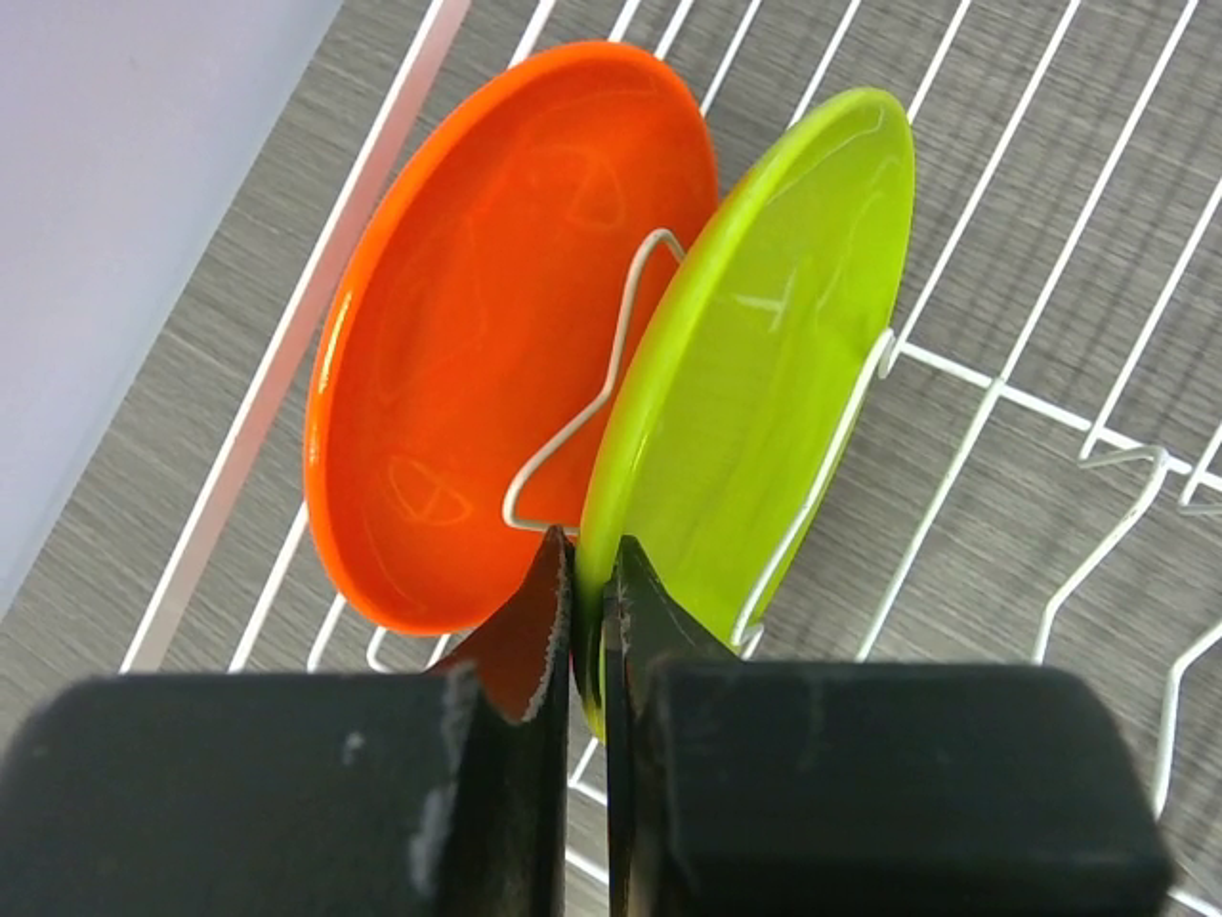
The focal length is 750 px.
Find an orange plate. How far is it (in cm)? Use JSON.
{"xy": [478, 325], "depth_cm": 16.5}
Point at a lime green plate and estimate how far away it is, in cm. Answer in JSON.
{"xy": [764, 363], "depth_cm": 18.5}
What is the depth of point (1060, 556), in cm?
23.6
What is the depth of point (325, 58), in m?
0.288
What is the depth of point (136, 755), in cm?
3.2
